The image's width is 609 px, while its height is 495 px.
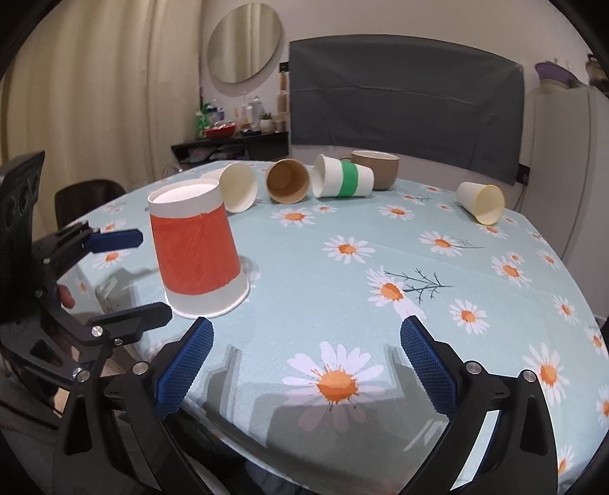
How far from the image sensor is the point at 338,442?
0.090 m

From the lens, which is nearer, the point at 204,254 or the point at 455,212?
the point at 204,254

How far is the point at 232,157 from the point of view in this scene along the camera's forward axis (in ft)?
3.650

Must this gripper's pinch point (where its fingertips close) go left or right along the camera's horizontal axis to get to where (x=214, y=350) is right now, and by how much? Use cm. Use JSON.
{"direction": "left", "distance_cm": 6.1}

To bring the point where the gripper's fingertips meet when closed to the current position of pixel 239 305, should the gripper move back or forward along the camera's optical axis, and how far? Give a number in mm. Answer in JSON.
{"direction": "forward", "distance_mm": 48}

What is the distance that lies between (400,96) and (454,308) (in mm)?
1012

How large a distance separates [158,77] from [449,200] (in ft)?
5.103

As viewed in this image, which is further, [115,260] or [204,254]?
[115,260]

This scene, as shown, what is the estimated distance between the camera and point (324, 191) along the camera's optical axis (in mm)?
358

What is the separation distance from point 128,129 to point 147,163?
0.257 meters

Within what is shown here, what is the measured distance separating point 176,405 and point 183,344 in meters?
0.027

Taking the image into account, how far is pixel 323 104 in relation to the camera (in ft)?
3.220

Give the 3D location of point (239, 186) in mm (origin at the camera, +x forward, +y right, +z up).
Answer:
(338, -97, 102)

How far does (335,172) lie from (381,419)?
0.326 m

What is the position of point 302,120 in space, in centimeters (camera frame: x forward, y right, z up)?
(107.6, -0.3, 69.1)

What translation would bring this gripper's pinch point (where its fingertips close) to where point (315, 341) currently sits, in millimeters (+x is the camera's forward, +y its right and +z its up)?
(20, 7, -23)

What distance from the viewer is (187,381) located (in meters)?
0.077

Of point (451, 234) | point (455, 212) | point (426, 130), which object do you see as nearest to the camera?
point (451, 234)

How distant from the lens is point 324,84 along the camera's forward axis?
92.2 cm

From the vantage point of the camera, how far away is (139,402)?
0.048m

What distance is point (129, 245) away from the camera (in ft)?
0.566

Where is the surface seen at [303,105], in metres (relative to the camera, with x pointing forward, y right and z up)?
(1.033, -0.001, 0.758)

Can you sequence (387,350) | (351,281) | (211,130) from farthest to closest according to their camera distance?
(211,130) → (351,281) → (387,350)

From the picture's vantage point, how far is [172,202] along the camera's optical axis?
12.3cm

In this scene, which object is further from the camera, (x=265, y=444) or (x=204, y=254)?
(x=204, y=254)

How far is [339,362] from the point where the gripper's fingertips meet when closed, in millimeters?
39

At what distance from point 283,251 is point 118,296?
0.180m
